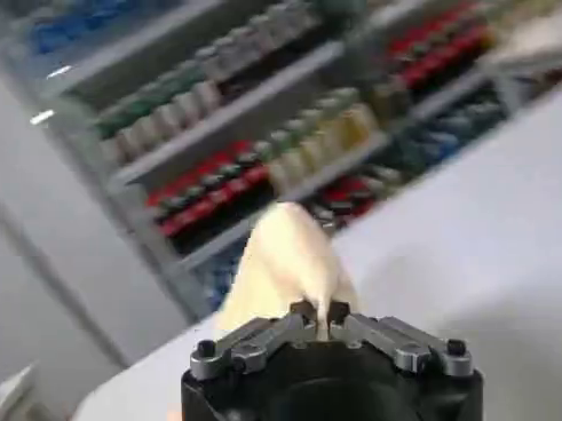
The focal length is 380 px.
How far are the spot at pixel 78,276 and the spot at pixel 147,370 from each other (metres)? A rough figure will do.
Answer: Straight line: 1.6 m.
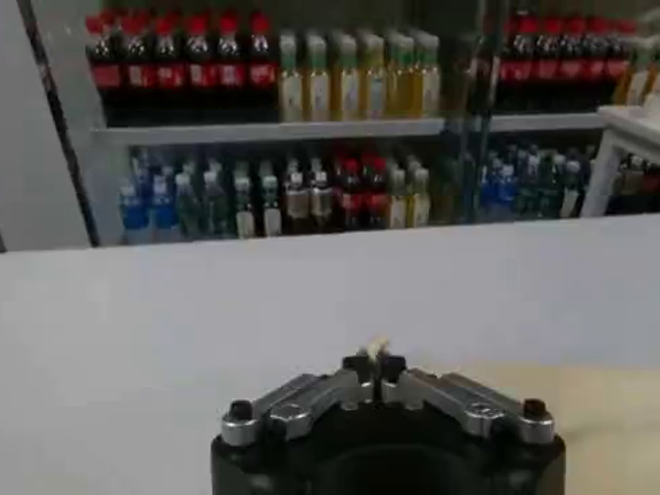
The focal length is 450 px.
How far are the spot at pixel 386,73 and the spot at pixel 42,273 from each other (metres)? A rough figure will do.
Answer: Straight line: 1.0 m.
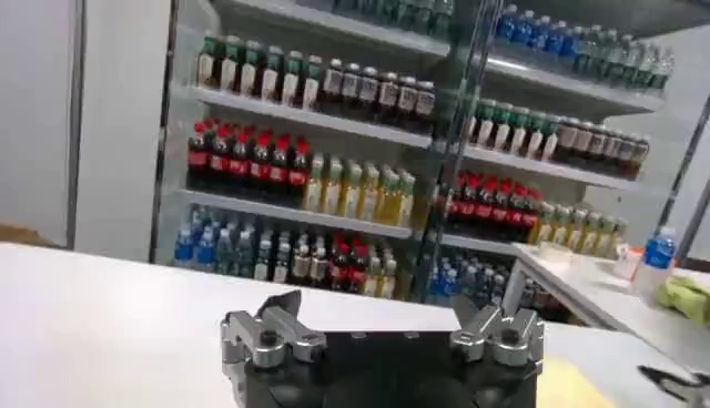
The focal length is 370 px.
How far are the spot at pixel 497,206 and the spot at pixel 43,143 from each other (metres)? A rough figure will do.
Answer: Straight line: 2.2 m.
